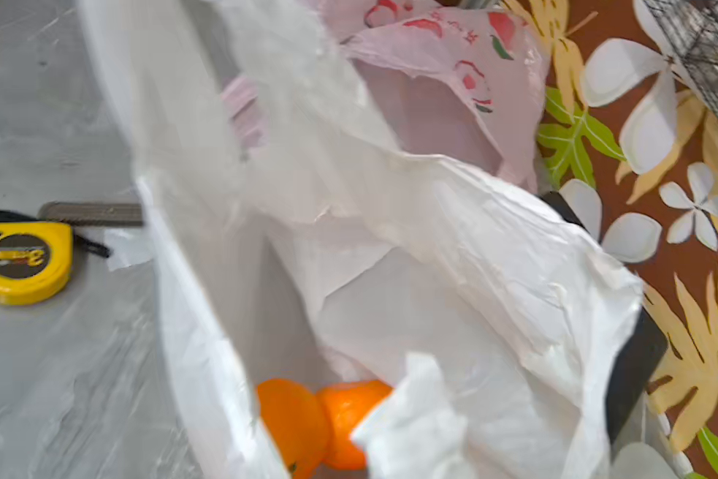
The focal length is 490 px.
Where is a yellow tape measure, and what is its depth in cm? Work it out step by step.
Pixel: (21, 255)
Edges: (20, 222), (20, 304)
Apparent size = 304 - 222 = 82 px
Real size ≈ 5.6 cm
Distance from the camera = focal length · real size / apparent size = 490 · 5.6 / 82 = 33.5 cm
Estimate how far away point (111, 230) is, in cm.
40.8
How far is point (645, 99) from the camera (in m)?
0.658
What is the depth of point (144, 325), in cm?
38.9
